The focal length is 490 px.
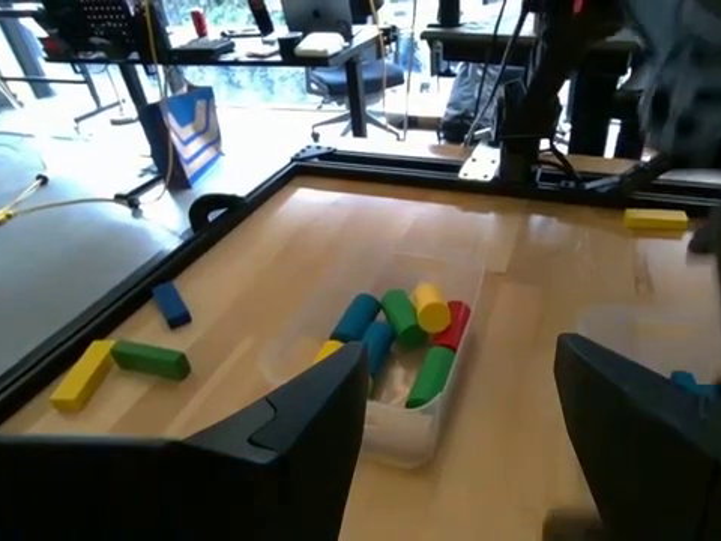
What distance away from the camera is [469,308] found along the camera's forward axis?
469mm

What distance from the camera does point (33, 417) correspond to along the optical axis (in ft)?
1.501

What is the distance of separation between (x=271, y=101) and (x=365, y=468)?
11.869 feet

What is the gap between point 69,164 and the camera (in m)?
3.504

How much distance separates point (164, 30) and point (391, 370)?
7.380 ft

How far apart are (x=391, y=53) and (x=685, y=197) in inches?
93.72

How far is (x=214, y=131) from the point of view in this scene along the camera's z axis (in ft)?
10.568

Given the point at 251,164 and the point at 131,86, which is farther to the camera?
the point at 251,164

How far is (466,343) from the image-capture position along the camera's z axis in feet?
1.554

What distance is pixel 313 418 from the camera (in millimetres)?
66

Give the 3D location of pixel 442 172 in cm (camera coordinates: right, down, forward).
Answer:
(13.5, -16.1, 78.8)

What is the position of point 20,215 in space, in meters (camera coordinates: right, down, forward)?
(-1.927, -0.311, 2.920)

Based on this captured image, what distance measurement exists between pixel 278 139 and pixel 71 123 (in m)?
1.611

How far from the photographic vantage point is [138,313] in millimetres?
569

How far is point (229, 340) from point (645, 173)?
560mm

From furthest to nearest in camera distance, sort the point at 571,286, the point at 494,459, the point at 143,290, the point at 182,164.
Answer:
1. the point at 182,164
2. the point at 143,290
3. the point at 571,286
4. the point at 494,459

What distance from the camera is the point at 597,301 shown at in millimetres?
503

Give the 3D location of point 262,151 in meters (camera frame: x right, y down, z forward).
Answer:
(-0.665, -0.816, 3.399)

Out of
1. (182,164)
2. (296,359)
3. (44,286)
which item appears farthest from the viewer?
(182,164)

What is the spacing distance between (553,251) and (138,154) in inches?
140.33

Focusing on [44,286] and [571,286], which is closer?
[571,286]

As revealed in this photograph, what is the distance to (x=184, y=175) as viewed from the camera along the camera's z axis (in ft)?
9.989

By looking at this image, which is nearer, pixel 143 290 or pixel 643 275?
pixel 643 275
